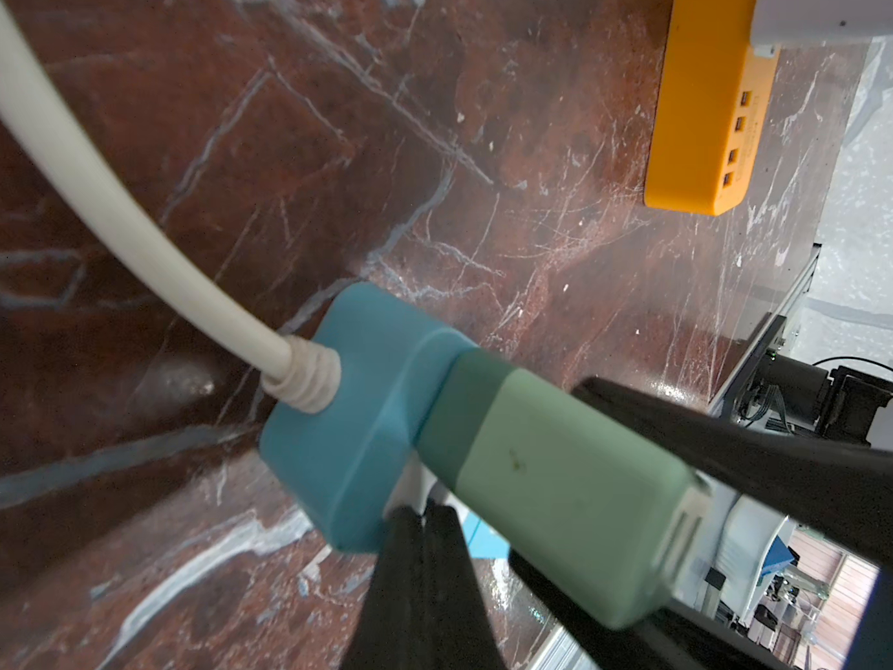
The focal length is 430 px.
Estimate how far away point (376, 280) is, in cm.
11.4
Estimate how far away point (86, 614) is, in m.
0.086
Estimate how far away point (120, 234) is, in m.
0.069
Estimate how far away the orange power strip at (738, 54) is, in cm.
19.0
